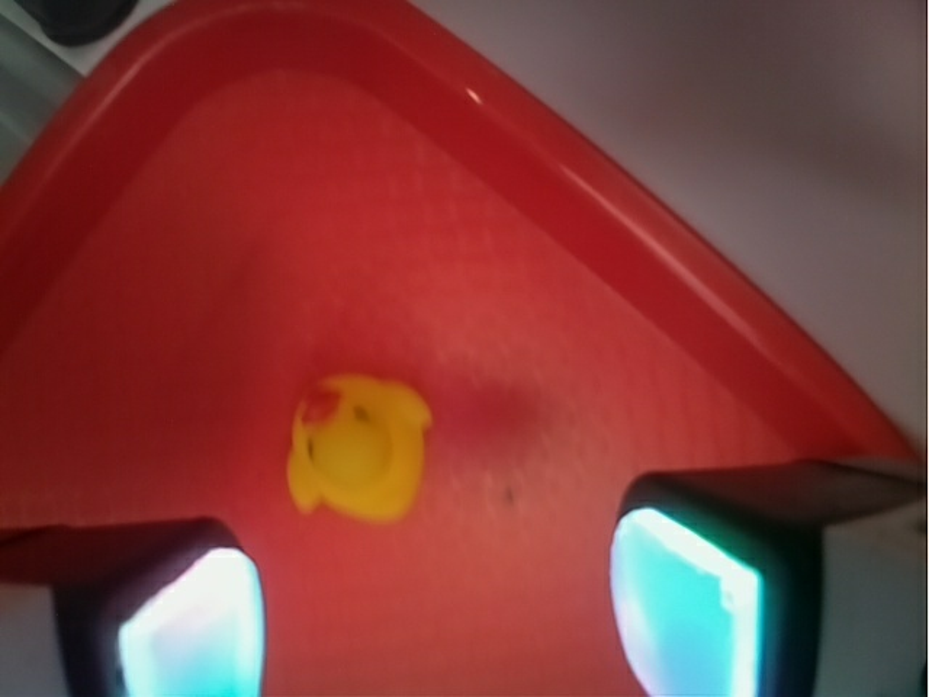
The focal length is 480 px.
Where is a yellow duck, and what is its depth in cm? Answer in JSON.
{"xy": [359, 429], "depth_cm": 11.9}
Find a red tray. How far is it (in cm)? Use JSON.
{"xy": [285, 195], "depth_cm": 12.7}
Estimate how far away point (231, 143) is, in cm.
12.6
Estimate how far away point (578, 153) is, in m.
0.124
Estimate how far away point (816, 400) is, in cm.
12.8
